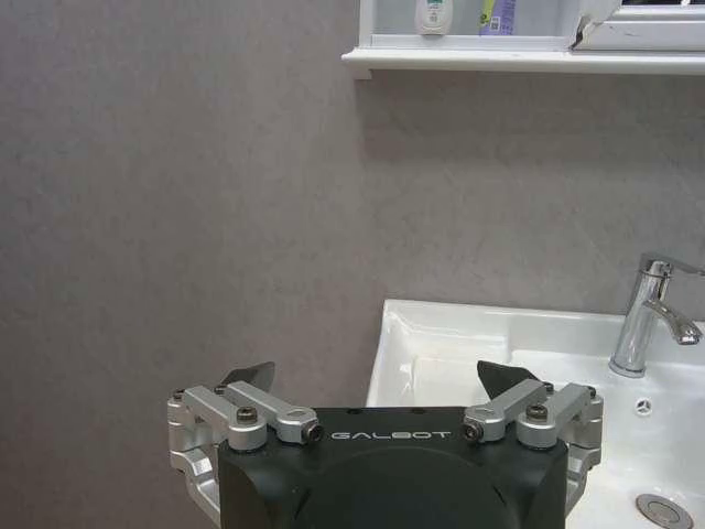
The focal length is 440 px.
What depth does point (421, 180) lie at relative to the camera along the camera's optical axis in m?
0.709

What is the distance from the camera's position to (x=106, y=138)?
0.743 meters

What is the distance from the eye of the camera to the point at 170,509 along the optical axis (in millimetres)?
981

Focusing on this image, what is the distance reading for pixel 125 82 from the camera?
0.714 metres

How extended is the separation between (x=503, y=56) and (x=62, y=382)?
101.7 cm

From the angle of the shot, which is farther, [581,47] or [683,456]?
[683,456]

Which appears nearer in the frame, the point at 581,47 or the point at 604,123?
the point at 581,47

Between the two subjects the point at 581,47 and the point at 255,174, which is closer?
the point at 581,47

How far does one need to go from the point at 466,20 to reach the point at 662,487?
739 mm

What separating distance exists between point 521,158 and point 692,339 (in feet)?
1.118

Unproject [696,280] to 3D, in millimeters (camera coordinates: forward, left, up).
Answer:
(696, -560, -16)

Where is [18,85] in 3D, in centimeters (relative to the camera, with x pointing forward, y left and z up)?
(73.2, 57.2, 31.7)

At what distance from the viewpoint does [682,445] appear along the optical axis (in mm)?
622

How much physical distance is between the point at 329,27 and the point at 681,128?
0.550 m

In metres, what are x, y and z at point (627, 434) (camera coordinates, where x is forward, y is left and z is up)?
(0.632, -0.405, -0.243)

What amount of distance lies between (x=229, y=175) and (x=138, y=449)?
0.639m

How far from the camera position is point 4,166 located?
77.7 cm

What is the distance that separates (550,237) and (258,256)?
0.501 meters

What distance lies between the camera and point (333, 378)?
0.831 m

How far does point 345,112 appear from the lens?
2.277 ft

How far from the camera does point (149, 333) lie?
33.44 inches
